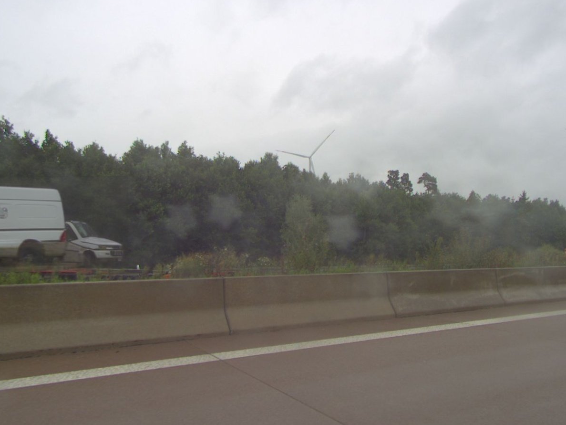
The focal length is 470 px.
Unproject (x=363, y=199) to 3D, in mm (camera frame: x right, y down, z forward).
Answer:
(11937, -1899, 72554)

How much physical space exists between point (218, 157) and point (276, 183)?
9.20 meters

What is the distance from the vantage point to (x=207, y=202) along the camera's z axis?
192 feet

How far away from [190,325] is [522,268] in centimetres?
880

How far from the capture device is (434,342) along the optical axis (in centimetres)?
669

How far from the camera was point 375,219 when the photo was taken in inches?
2907

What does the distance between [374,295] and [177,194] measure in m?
49.4

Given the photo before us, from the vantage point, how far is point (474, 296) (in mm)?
10362

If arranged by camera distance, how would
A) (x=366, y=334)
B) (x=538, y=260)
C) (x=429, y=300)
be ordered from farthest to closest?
(x=538, y=260) → (x=429, y=300) → (x=366, y=334)

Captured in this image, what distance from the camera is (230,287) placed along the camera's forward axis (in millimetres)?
7073

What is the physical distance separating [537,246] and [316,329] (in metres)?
9.49

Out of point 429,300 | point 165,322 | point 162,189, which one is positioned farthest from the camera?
point 162,189

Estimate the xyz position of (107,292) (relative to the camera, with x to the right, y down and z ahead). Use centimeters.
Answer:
(-233, 102, 603)

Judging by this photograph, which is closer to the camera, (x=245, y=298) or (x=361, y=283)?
(x=245, y=298)

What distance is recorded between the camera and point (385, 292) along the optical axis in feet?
29.5

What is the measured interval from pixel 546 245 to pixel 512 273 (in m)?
3.26

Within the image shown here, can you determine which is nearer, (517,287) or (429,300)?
(429,300)

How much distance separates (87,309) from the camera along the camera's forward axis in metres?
5.82

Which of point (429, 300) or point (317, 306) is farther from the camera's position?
point (429, 300)

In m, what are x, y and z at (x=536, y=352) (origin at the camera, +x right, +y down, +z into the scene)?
(3.21, 1.71, 6.22)

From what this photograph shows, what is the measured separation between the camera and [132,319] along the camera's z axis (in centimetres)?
609

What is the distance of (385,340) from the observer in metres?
6.79

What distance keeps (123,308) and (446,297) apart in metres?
6.67
